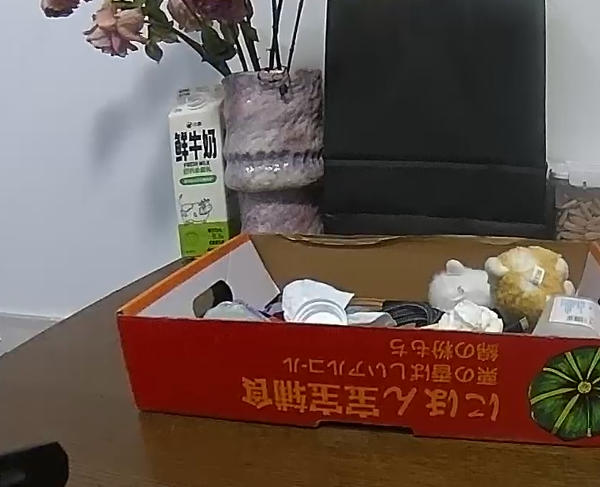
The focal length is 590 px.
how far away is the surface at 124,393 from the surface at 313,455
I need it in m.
0.176 m.
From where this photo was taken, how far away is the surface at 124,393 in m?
0.426 m.
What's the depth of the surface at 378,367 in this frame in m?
0.324 m.
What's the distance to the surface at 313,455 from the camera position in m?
0.325 m.
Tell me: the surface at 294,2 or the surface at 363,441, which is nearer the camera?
The surface at 363,441.
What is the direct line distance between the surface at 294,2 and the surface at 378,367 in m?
0.617 m.
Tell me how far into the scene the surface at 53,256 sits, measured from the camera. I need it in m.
1.090 m.
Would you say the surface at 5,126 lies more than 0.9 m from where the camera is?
Yes.
